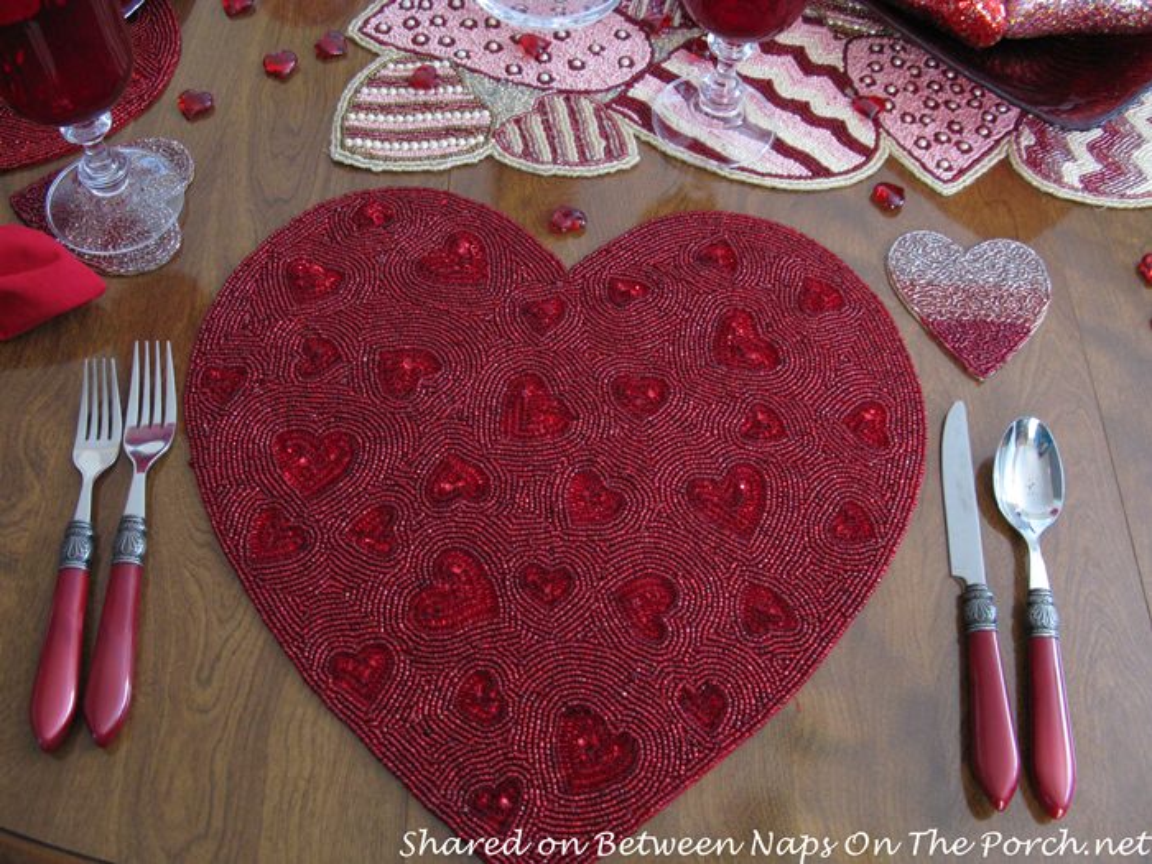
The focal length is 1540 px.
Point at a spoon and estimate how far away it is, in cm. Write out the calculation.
Pixel: (1045, 667)
Edge pixels: (1022, 417), (1055, 818)
Size in the image = √((1055 - 1022)² + (818 - 417)²) = 402 px
Actual size ≈ 20.0 cm
Distance = focal length · actual size / size in the image = 1540 · 20.0 / 402 = 76.6 cm
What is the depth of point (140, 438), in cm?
78.2
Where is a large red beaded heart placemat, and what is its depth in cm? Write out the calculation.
Pixel: (552, 491)
Edge pixels: (191, 446), (902, 530)
Size in the image = √((902 - 191)² + (530 - 446)²) = 716 px
Actual size ≈ 36.6 cm
Distance = focal length · actual size / size in the image = 1540 · 36.6 / 716 = 78.7 cm
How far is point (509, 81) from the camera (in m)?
0.933
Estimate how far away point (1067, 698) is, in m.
0.745
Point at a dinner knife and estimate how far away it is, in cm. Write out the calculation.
Pixel: (976, 622)
Edge pixels: (953, 405), (1003, 807)
Size in the image = √((1003 - 953)² + (807 - 405)²) = 405 px
Actual size ≈ 19.4 cm
Distance = focal length · actual size / size in the image = 1540 · 19.4 / 405 = 73.8 cm
